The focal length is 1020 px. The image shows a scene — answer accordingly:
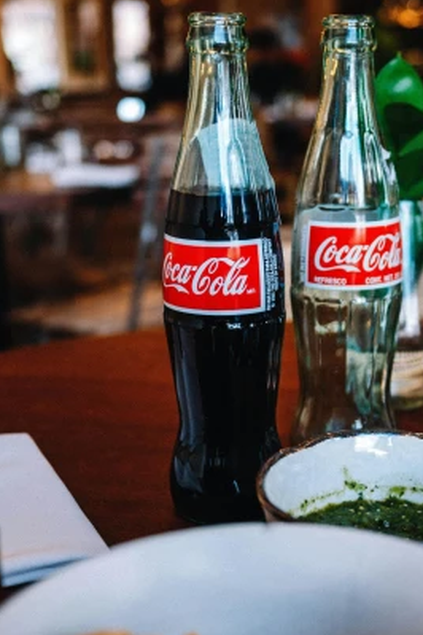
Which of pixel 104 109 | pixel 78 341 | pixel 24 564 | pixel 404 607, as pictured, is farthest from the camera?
pixel 104 109

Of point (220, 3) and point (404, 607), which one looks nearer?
point (404, 607)

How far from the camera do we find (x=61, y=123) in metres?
5.31

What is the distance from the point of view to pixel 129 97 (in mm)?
10913

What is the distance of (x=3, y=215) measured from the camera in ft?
10.1

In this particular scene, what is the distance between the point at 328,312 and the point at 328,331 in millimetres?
16

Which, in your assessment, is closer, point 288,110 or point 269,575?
point 269,575

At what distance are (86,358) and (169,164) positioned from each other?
2270 millimetres

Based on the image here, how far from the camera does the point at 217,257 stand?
28.5 inches

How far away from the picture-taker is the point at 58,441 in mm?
900

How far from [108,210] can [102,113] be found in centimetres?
300

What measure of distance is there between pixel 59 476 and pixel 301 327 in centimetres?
23

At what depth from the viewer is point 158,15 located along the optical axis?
12.2 m

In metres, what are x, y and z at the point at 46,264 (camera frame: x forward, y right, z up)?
(3.56, -0.56, 0.18)

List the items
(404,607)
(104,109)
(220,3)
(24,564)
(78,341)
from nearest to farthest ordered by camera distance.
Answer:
(404,607), (24,564), (78,341), (104,109), (220,3)

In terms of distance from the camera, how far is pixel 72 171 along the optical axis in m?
3.36

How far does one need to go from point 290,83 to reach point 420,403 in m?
8.58

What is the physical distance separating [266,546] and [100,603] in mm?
78

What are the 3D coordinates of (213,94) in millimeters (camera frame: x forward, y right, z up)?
(759, 2, 164)

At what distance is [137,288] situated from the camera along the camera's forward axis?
9.71ft

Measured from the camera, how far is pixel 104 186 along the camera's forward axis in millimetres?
3193

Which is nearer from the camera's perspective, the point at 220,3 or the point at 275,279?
the point at 275,279

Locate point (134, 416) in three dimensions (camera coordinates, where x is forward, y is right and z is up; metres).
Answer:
(0.96, -0.07, -0.09)
